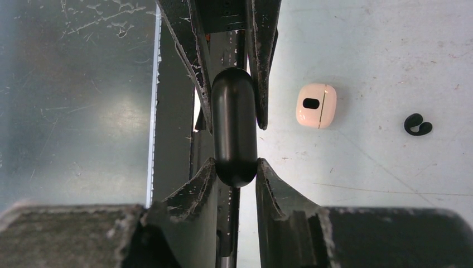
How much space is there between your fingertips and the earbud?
234 millimeters
